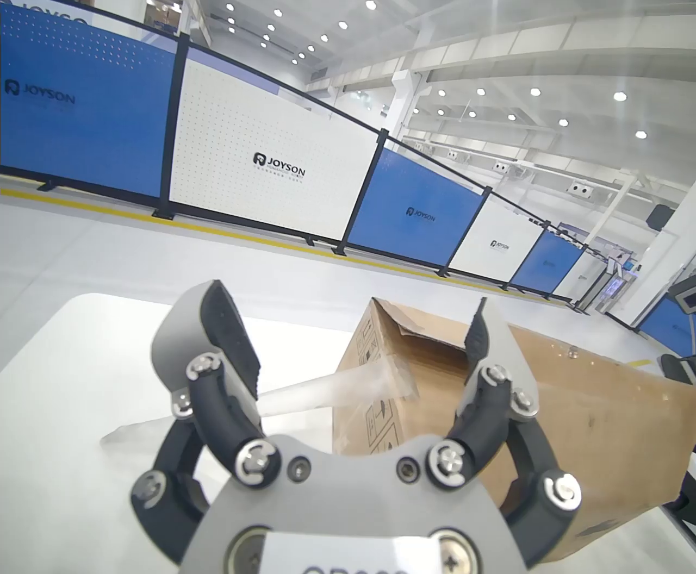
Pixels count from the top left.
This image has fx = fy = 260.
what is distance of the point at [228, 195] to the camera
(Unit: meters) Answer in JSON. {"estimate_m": 1.989}
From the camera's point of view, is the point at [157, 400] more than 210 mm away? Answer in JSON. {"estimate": true}
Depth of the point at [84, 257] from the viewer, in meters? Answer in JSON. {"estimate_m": 1.233}
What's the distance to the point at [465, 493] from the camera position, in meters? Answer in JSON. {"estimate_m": 0.056}
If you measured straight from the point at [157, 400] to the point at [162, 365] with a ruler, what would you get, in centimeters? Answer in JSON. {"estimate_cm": 29.0}
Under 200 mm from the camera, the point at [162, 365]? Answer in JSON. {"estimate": true}
